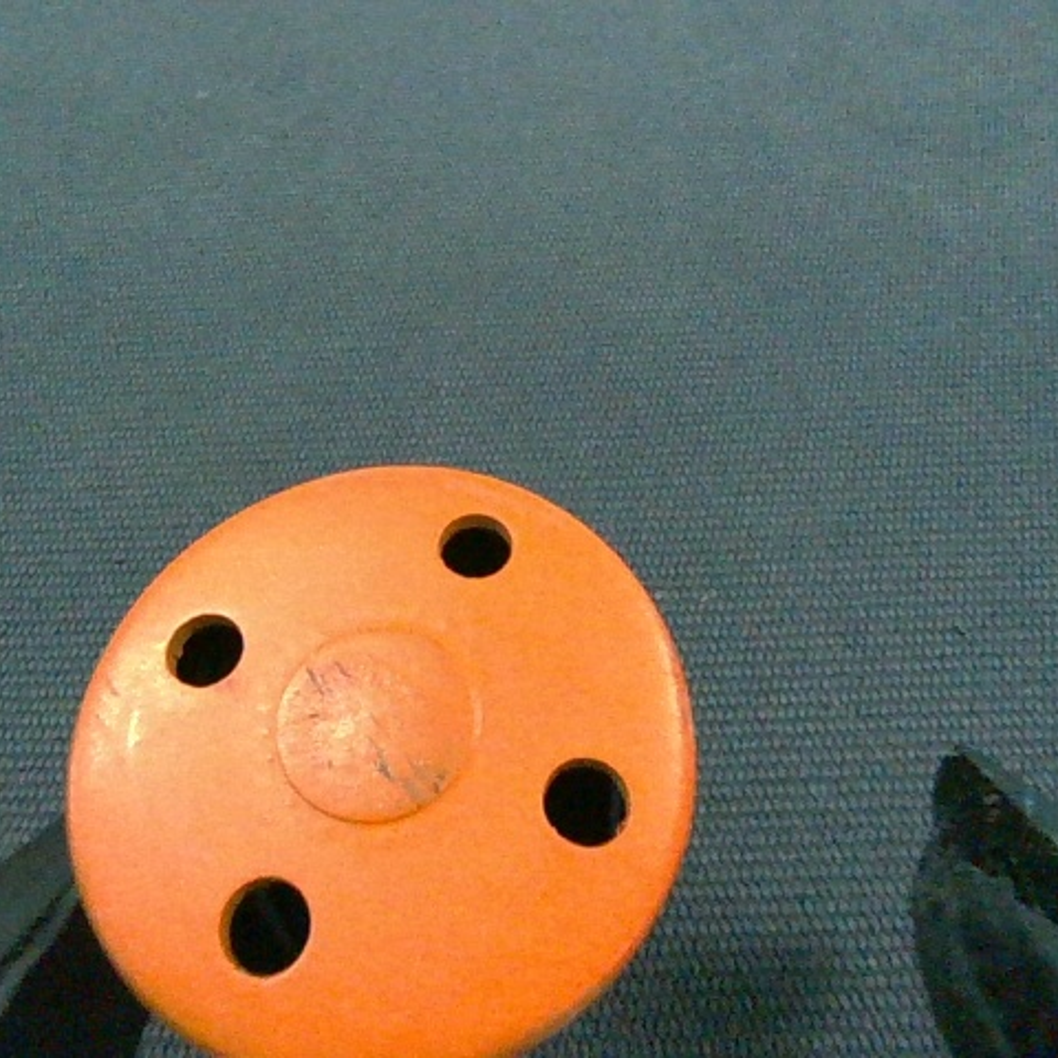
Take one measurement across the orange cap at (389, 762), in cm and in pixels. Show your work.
True size ≈ 4.9 cm
Endpoints: (71, 762), (695, 762)
Apparent size = 695 − 71 = 624 px
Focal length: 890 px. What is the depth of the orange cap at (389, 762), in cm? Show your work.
Distance = focal length × true size ÷ apparent size = 890 × 4.9 ÷ 624 = 7.0 cm
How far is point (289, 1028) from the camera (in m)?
0.062
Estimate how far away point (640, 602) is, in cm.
7.2
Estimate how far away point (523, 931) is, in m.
0.064
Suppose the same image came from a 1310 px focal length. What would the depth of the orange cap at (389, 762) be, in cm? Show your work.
Distance = focal length × true size ÷ apparent size = 1310 × 4.9 ÷ 624 = 10.3 cm
